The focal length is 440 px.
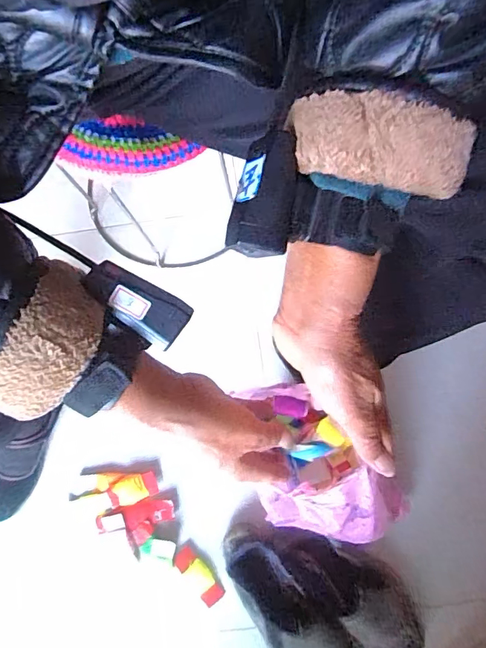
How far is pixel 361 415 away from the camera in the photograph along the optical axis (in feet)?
0.887

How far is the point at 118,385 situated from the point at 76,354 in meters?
0.033

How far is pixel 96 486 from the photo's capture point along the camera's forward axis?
24.68 inches

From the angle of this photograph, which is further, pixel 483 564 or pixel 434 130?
pixel 483 564

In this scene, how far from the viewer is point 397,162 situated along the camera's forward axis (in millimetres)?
221

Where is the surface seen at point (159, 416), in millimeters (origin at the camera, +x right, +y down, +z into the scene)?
(-55, 61, 290)

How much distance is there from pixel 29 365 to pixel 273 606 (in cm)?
45.8

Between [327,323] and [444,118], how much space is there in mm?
120

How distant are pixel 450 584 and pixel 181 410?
479 mm

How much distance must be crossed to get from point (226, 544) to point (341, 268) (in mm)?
472

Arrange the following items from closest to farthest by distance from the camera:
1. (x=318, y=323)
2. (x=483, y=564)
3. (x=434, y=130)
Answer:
(x=434, y=130), (x=318, y=323), (x=483, y=564)

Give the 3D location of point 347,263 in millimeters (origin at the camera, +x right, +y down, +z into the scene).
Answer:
(60, -34, 252)

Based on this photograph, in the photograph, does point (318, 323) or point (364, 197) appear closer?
point (364, 197)

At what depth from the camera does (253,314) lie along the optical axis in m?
0.664

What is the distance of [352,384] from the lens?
26.4cm

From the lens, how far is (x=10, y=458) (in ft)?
1.914

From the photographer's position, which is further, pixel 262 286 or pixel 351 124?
pixel 262 286

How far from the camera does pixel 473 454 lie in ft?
1.949

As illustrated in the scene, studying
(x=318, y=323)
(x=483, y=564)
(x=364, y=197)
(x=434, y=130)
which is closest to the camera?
(x=434, y=130)

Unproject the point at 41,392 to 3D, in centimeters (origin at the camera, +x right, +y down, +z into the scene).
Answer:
(-11.3, 3.8, 24.7)

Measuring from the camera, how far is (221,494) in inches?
24.55

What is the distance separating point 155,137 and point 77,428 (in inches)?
16.99

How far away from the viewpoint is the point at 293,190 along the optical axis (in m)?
0.253
